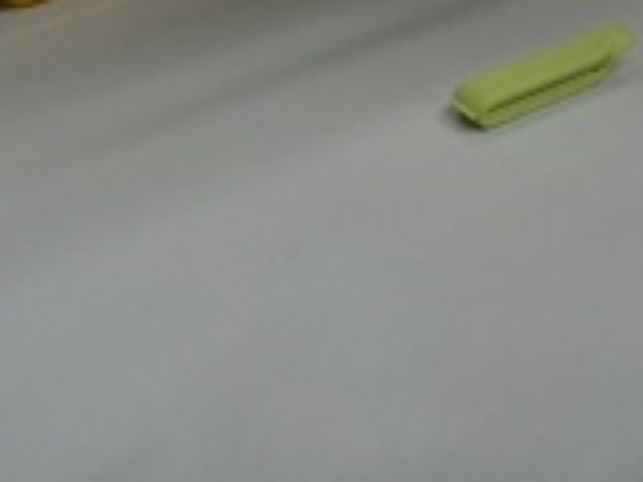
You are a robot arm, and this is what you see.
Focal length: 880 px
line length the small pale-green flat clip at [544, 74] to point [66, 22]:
0.16 m
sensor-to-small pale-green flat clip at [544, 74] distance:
0.26 m
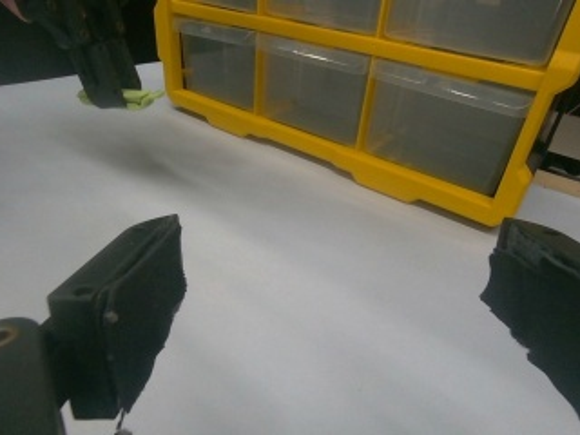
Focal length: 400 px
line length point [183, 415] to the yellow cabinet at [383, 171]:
0.24 m
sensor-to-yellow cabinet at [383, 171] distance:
0.33 m
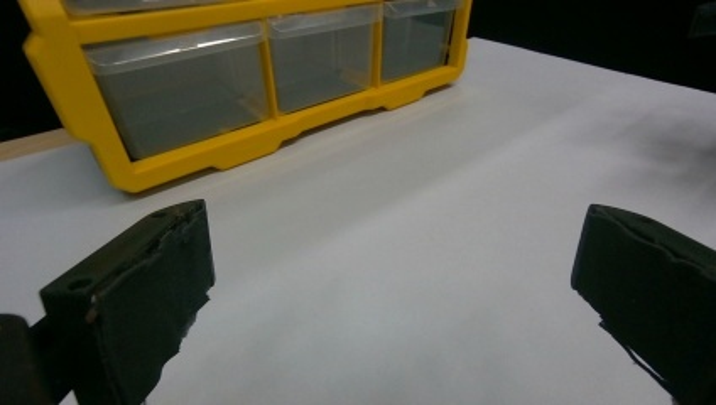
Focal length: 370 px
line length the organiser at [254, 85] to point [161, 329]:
0.27 m
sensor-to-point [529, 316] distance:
0.20 m
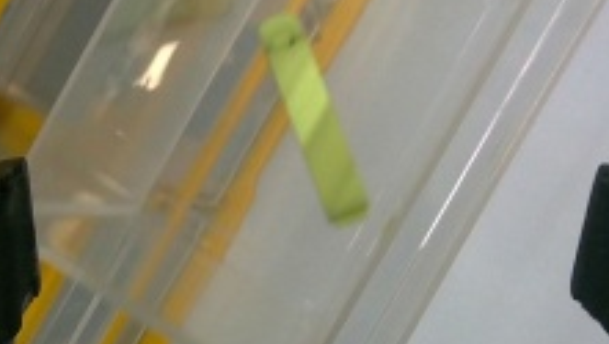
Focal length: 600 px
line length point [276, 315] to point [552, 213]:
0.19 m
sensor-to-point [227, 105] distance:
0.29 m
